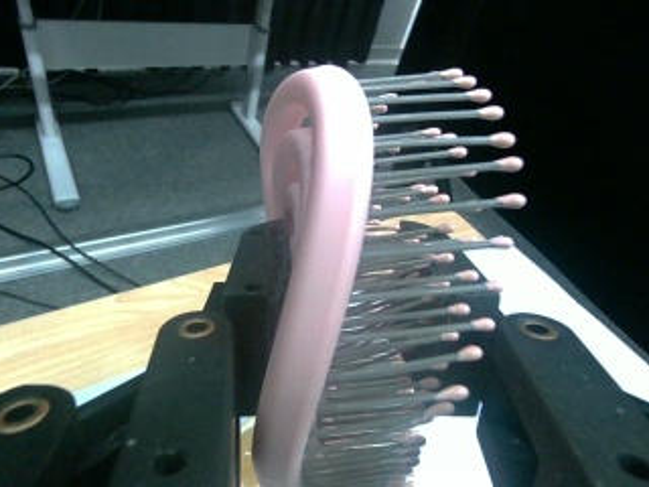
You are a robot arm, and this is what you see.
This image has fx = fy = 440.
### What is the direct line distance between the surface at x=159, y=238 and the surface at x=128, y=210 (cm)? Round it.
about 16 centimetres

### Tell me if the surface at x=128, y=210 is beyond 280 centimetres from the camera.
no

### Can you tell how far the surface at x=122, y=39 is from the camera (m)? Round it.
about 1.41 metres

